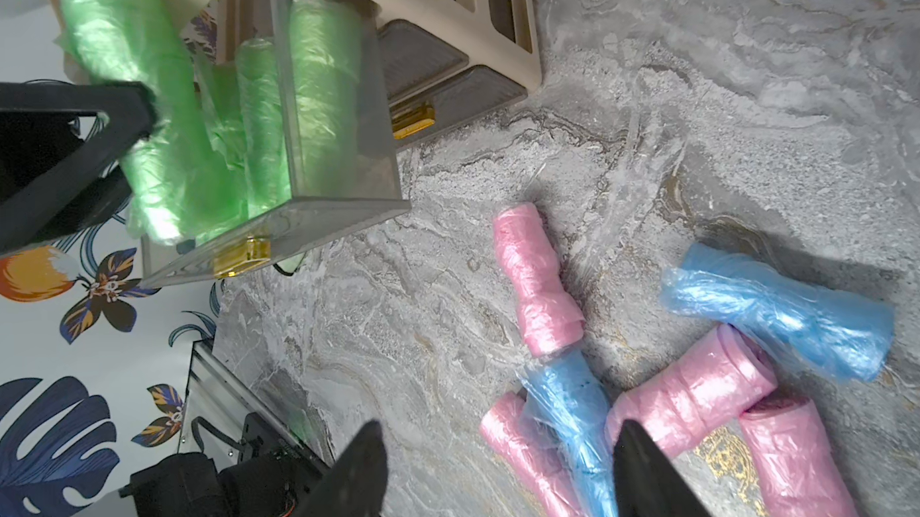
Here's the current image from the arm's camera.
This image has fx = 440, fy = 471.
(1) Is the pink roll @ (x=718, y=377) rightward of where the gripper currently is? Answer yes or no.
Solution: Yes
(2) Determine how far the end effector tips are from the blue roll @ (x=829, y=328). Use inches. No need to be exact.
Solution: About 8 inches
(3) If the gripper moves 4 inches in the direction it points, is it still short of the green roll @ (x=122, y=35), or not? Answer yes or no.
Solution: Yes
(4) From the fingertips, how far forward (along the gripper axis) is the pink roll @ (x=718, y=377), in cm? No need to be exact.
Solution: About 11 centimeters
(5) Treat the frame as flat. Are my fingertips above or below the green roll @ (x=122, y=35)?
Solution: Below
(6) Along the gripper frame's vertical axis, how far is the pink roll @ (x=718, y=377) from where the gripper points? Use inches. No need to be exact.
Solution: Down 4 inches
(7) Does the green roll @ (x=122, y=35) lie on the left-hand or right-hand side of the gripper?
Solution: Left
